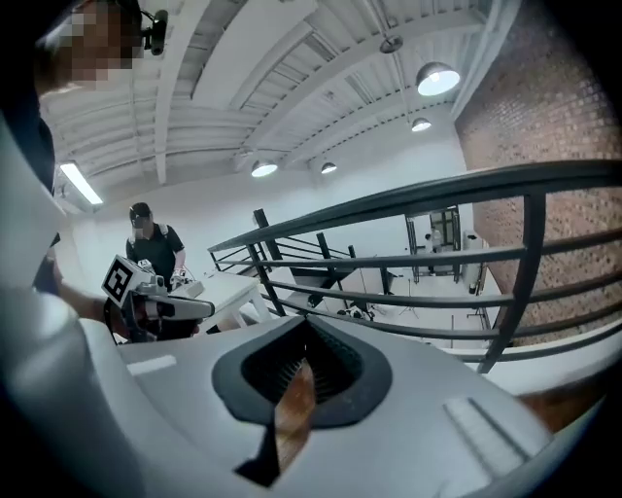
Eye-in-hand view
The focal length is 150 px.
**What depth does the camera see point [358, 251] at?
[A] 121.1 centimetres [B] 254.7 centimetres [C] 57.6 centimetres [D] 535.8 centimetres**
[D]

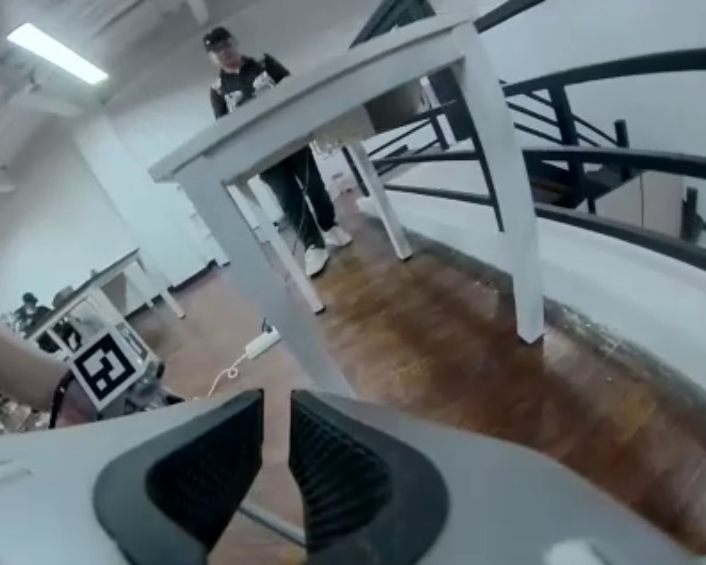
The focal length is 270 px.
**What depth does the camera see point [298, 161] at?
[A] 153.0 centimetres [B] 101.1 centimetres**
[A]

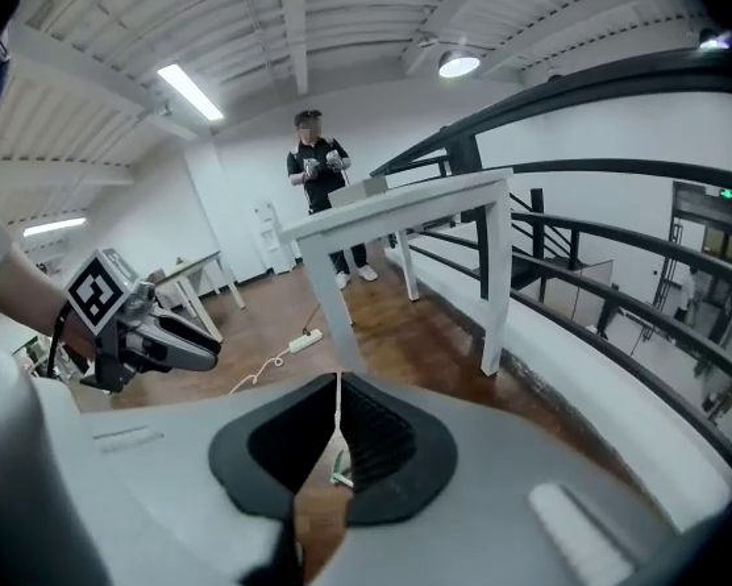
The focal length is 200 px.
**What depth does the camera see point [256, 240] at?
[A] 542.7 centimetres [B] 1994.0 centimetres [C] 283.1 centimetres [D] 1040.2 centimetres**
[C]

